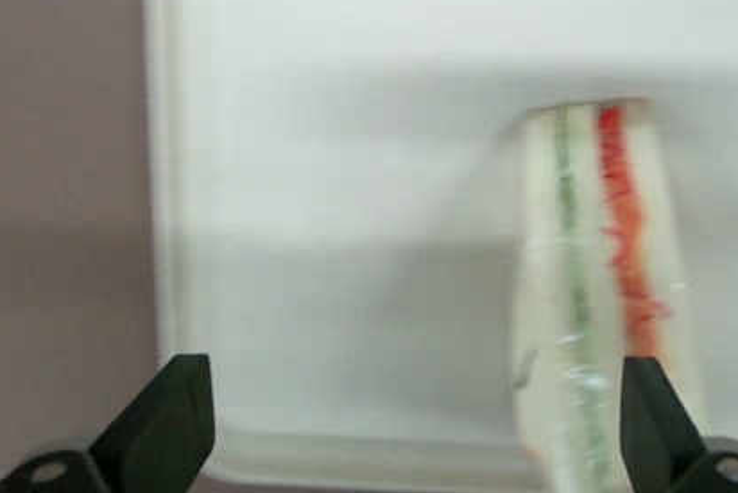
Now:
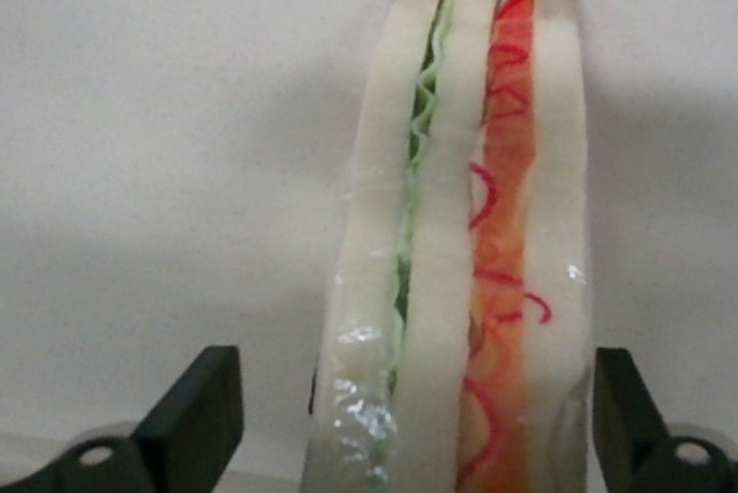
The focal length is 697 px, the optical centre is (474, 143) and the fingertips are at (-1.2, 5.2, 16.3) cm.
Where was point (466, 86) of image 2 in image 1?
[592, 180]
